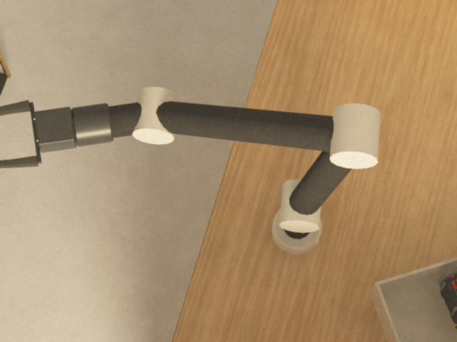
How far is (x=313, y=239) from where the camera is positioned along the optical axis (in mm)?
1979

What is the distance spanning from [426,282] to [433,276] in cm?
1.5

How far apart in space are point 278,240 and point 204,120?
0.35 metres

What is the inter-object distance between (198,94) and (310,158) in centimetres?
82.7

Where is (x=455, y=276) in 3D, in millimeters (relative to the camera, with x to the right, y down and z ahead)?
(366, 169, 1881)

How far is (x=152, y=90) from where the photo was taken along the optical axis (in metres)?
1.79

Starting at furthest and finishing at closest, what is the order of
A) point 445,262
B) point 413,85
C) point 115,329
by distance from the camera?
point 115,329
point 413,85
point 445,262

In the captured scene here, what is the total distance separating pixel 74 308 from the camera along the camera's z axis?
266.6 centimetres

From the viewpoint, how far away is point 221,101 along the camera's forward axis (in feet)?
9.32

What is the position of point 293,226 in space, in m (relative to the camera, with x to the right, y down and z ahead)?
(0.105, 0.089, 1.876)

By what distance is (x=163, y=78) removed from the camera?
9.384 ft

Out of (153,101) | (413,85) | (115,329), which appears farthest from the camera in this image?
(115,329)

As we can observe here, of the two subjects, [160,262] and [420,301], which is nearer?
[420,301]

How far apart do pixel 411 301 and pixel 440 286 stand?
0.272ft

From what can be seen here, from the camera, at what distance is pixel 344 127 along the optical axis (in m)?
1.56

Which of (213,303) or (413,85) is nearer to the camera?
(213,303)

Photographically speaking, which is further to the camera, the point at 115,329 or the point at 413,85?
the point at 115,329

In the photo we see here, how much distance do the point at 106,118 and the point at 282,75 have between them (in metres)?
0.46

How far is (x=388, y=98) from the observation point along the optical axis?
82.85 inches

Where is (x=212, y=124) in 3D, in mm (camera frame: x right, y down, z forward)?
(-23, -68, 1707)

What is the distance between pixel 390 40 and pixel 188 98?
2.643ft

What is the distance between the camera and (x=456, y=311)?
1843 millimetres

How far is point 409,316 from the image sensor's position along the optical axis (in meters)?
1.97
